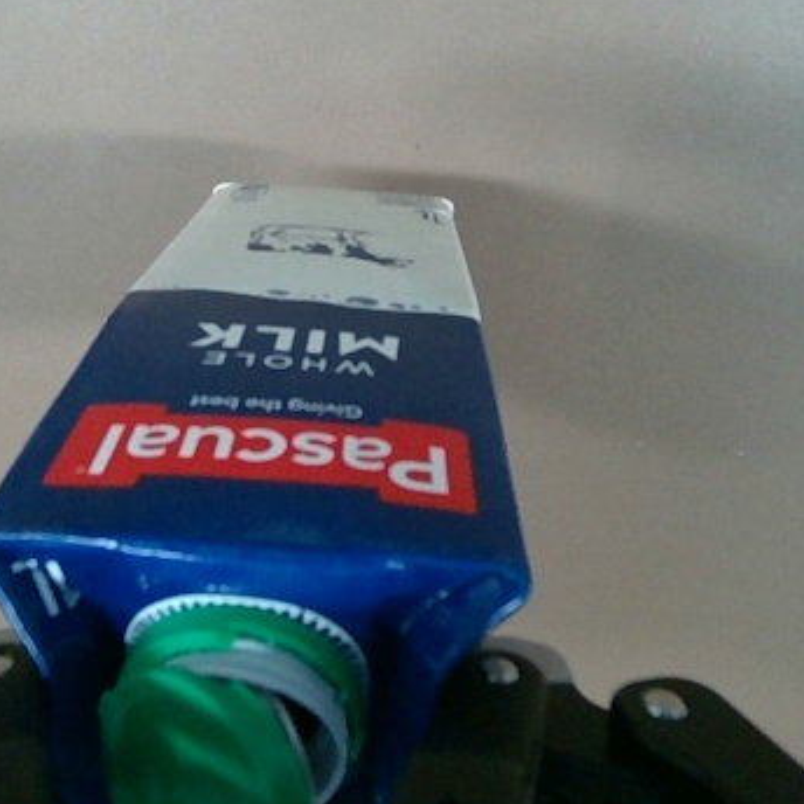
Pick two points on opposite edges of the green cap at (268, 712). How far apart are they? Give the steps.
True size ~ 3.2 cm
Edge pixels: (101, 712), (363, 712)
Apparent size = 363 - 101 = 262 px
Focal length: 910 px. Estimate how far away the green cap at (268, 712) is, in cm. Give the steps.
Distance from the camera = focal length * true size / apparent size = 910 * 3.2 / 262 = 11.1 cm
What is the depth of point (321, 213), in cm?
23.2
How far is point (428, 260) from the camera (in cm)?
20.6
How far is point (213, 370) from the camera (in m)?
0.148
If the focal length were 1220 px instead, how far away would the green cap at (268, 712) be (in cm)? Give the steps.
Distance from the camera = focal length * true size / apparent size = 1220 * 3.2 / 262 = 14.9 cm
